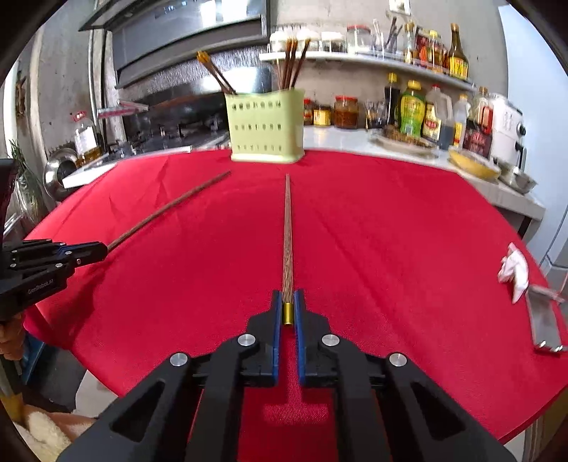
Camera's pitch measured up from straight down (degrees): 54
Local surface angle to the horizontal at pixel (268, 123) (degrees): 88
